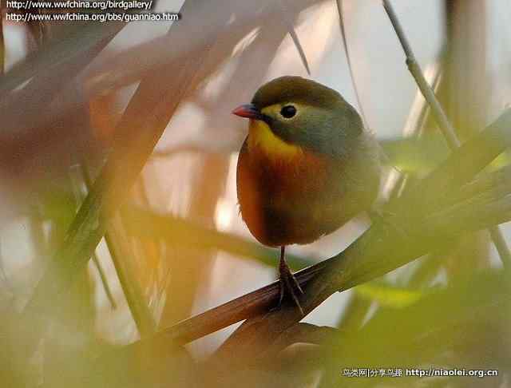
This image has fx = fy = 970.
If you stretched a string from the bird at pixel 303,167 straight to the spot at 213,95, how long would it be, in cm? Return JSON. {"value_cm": 5.4}
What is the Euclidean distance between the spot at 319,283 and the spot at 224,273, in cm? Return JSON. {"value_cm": 4.6}
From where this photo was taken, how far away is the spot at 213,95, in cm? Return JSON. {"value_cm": 44.8}
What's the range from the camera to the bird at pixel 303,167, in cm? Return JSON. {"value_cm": 43.6}
